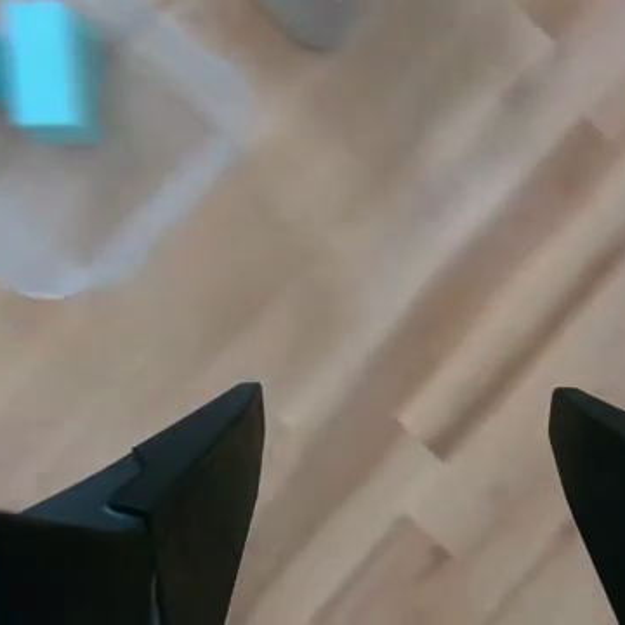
Query: Figure out whether the cube at 54,63 lies left or right of the hand.
Result: Left
Query: How far in front of the tool tip does the cube at 54,63 sit along the gripper's axis, ignoring sideways offset? A rough figure will do. Don't use digits.
Result: One hundred ninety-seven millimetres
